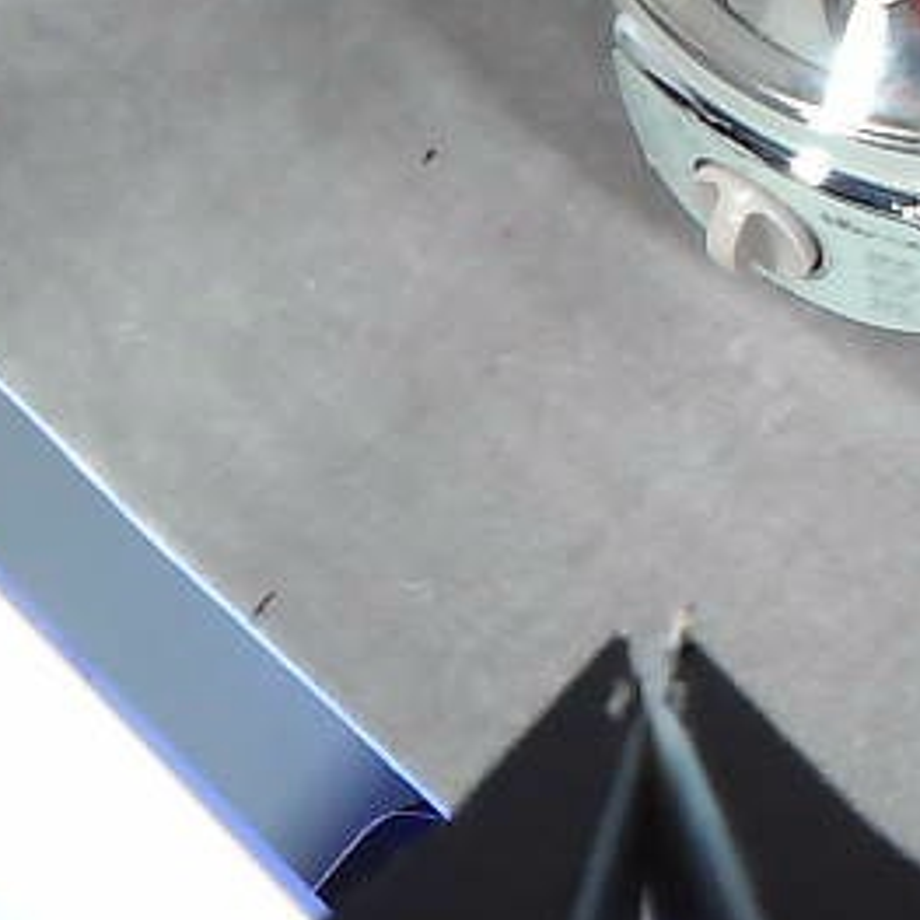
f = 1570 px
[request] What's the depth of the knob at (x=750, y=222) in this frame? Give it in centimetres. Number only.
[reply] 38.8
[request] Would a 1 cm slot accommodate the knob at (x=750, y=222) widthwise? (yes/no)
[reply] No.
